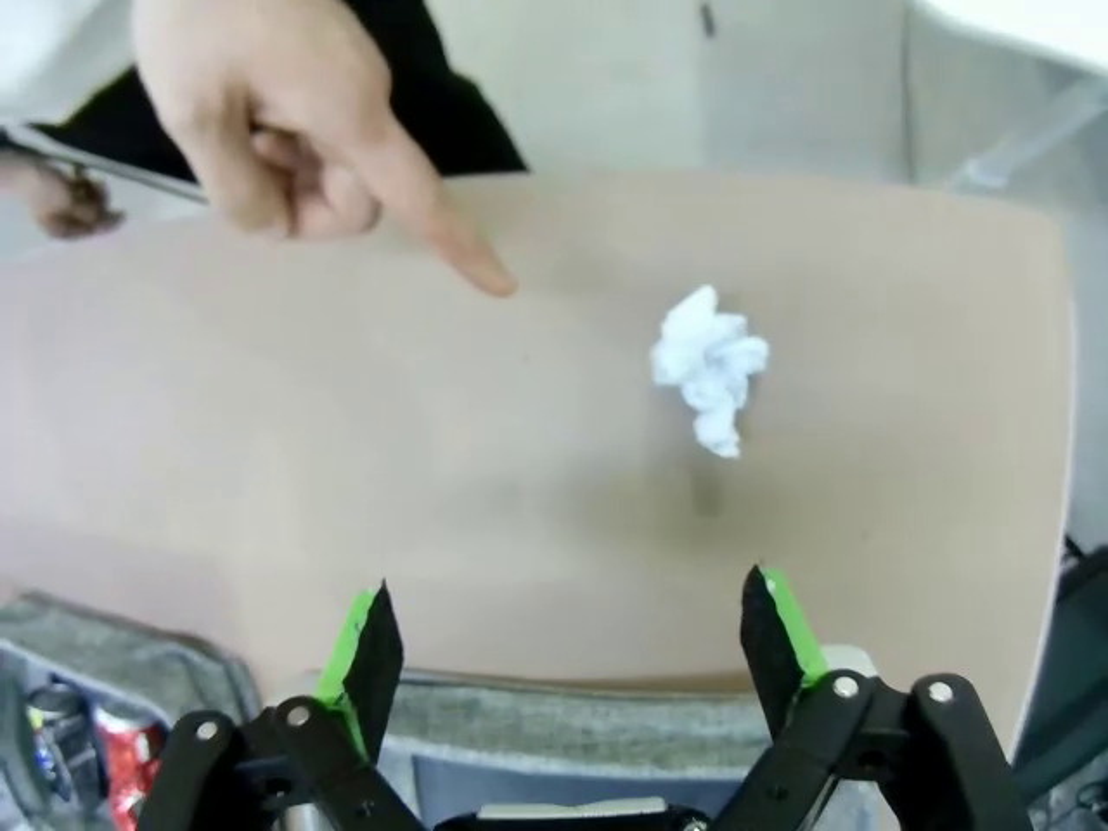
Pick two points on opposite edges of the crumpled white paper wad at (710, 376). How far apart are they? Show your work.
Actual size ≈ 4.6 cm
Edge pixels: (684, 399), (758, 336)
Size in the image = √((758 − 684)² + (399 − 336)²) = 97 px
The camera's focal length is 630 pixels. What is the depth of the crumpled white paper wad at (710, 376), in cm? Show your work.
Depth = focal length × actual size ÷ size in the image = 630 × 4.6 ÷ 97 = 29.9 cm
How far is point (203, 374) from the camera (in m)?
0.352
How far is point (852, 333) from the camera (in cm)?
28.7
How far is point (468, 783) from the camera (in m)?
0.327
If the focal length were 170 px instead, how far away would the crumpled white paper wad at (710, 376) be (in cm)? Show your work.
Depth = focal length × actual size ÷ size in the image = 170 × 4.6 ÷ 97 = 8.1 cm
